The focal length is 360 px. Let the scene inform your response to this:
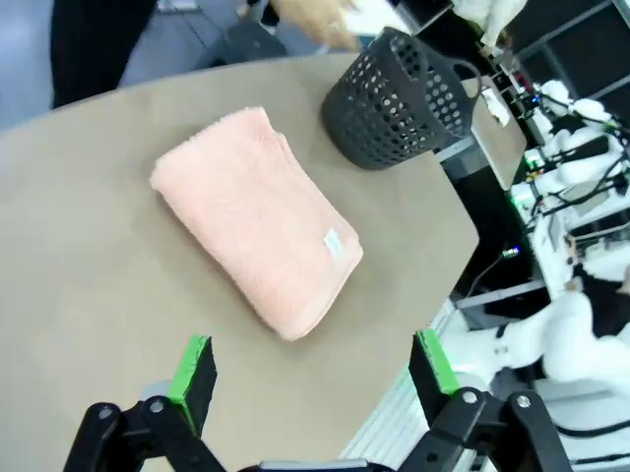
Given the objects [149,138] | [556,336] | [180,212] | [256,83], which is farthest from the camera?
[556,336]

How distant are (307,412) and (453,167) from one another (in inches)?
108.06

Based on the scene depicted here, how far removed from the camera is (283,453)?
0.39m

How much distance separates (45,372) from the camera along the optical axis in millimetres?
263

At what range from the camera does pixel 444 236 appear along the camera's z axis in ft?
2.58

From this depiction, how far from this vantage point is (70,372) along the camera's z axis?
280 millimetres

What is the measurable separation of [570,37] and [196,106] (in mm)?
4481

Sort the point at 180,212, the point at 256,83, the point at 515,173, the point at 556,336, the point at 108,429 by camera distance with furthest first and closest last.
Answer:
1. the point at 515,173
2. the point at 556,336
3. the point at 256,83
4. the point at 180,212
5. the point at 108,429

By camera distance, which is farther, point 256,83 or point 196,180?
point 256,83

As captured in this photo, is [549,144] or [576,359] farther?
[549,144]

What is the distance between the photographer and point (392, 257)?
0.64m

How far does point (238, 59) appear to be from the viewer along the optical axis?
1.27m

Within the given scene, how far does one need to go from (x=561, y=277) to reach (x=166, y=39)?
2.57 m

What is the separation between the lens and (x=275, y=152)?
18.15 inches

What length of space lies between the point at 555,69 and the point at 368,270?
4326mm

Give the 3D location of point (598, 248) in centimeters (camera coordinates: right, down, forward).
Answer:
(368.0, 8.3, 356.7)

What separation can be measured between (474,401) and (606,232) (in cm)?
500.6

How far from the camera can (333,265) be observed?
452 millimetres

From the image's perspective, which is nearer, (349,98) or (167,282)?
(167,282)

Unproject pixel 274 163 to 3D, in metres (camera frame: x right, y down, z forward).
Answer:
(-0.051, -0.101, 0.453)

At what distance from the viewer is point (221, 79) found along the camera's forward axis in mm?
527

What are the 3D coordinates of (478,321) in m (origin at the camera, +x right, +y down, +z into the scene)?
(1.131, 0.542, 2.218)

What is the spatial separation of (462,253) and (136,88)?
30.21 inches
